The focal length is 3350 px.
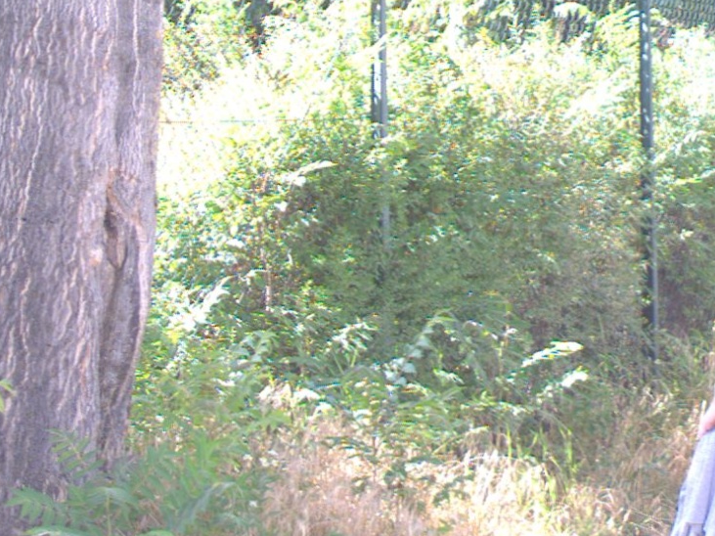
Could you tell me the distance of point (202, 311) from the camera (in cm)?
1030

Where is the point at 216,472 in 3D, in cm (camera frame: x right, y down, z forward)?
(-34, 49, 806)

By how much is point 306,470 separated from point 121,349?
2.95ft

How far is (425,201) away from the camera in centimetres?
1149

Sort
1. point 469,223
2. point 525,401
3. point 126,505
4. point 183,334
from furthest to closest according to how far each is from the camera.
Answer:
point 469,223, point 525,401, point 183,334, point 126,505

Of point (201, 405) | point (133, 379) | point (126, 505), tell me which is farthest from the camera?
point (201, 405)

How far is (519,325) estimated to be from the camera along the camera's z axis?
429 inches

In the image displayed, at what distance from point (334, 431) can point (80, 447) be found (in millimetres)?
2311

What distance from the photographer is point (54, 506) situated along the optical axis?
26.6 feet

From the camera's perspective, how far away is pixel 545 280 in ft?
40.3

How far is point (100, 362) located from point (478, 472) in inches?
100

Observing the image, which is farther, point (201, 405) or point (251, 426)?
point (201, 405)

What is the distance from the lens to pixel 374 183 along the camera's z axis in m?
11.1

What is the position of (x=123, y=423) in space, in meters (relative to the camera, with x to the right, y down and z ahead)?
(-0.58, 0.38, 8.37)

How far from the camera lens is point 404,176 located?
1108cm

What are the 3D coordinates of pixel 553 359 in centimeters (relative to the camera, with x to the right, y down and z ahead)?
(74, 35, 1272)

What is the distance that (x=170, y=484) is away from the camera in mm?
8021

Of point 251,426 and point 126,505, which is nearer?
point 126,505

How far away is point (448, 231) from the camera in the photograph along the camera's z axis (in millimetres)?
11641

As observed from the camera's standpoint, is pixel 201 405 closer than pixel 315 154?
Yes

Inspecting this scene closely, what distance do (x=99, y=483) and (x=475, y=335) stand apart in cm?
308

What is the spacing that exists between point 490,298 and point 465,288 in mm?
117

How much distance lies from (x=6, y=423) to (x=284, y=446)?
0.87 metres
